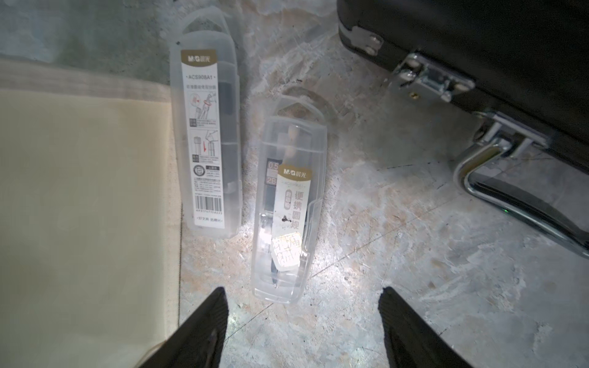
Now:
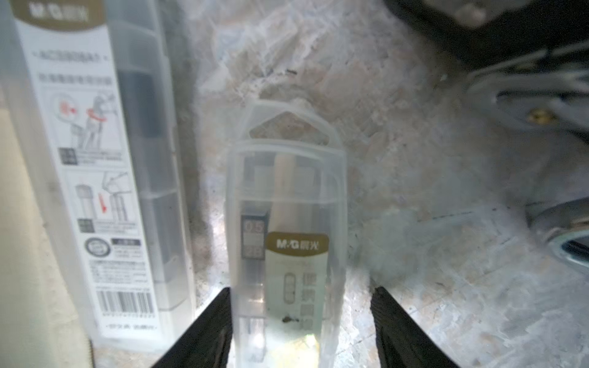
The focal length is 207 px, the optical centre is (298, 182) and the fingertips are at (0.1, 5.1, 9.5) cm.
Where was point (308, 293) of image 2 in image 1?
[298, 204]
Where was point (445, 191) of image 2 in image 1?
[393, 150]
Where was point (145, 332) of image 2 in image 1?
[215, 223]
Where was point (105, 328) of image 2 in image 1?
[196, 219]
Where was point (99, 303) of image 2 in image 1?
[195, 203]
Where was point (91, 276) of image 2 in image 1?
[194, 187]
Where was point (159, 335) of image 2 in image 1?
[223, 226]
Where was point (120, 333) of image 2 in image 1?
[203, 222]
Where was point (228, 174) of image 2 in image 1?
[263, 135]
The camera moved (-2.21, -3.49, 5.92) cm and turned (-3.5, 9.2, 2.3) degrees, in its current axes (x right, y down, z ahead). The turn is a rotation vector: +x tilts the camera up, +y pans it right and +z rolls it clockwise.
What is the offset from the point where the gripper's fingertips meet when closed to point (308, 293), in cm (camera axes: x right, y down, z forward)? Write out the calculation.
Same point in image 1: (298, 204)
Lens distortion: small
With the camera's turn undone = (298, 204) rotated by (3.5, -9.2, -2.3) degrees = (265, 192)
Disparity in y = 192 - 293 = -101 px
Pixels from centre = 192 - 182 = 10 px
Depth = (focal length * move down - pixels from centre * move ahead) / disparity = (207 * (-3.49) - 10 * 5.92) / (-101) = (-722.43 - 59.2) / (-101) = -781.63 / (-101) = 7.7 cm
Right of the camera ≈ 0.4 cm
Down from the camera ≈ 3.9 cm
From the fingertips = (right, down, depth) - fingertips = (0.4, 3.9, 7.7) - (0.1, 5.1, 9.5) = (0.3, -1.2, -1.8) cm
Between the fingers? no
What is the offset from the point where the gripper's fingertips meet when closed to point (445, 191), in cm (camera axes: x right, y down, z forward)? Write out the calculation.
Same point in image 1: (393, 150)
Lens distortion: small
With the camera's turn undone = (393, 150) rotated by (3.5, -9.2, -2.3) degrees = (355, 136)
Disparity in x = 355 - 445 = -90 px
Pixels from centre = 355 - 298 = 57 px
Depth = (focal length * move right - pixels from centre * move ahead) / disparity = (207 * (-2.21) - 57 * 5.92) / (-90) = (-457.47 - 337.44) / (-90) = -794.91 / (-90) = 8.8 cm
Right of the camera = (x - centre x) * depth / focal length = (445 - 298) * 8.8 / 207 = 6.2 cm
Down from the camera = (y - centre y) * depth / focal length = (191 - 182) * 8.8 / 207 = 0.4 cm
From the fingertips = (right, down, depth) - fingertips = (6.2, 0.4, 8.8) - (0.1, 5.1, 9.5) = (6.1, -4.7, -0.7) cm
Between the fingers? no
